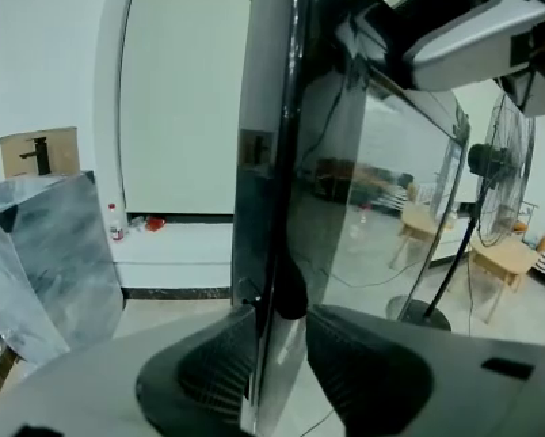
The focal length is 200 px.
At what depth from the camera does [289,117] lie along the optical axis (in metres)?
0.07

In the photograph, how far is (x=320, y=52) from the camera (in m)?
0.07

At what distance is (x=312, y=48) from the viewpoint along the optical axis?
63 mm

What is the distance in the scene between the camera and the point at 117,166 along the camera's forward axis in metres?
0.95

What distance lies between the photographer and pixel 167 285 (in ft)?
3.74

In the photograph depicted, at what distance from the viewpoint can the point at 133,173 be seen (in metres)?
1.02

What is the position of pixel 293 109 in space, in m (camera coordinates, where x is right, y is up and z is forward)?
(0.008, 0.041, 0.070)

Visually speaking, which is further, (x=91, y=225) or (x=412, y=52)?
(x=91, y=225)

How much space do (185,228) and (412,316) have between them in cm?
155.1

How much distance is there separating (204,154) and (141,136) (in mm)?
360

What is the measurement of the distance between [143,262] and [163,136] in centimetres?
70.7

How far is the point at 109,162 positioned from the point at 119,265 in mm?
575

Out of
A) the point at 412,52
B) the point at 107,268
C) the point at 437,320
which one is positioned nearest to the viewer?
the point at 412,52

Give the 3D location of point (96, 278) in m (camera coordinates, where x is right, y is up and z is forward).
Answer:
(-0.837, -0.301, 0.798)

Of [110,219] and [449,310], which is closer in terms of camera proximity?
[110,219]

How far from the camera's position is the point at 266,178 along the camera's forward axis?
8.2cm

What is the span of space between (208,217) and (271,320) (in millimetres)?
1311

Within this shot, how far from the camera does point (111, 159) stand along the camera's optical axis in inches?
35.21

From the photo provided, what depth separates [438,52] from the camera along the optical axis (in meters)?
0.06

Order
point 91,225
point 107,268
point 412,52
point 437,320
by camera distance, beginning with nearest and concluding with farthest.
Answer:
point 412,52 < point 91,225 < point 107,268 < point 437,320

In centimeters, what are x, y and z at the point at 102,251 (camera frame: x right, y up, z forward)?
(-85.5, -17.9, 86.4)

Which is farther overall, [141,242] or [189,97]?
[141,242]

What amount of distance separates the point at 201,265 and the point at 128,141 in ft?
2.63
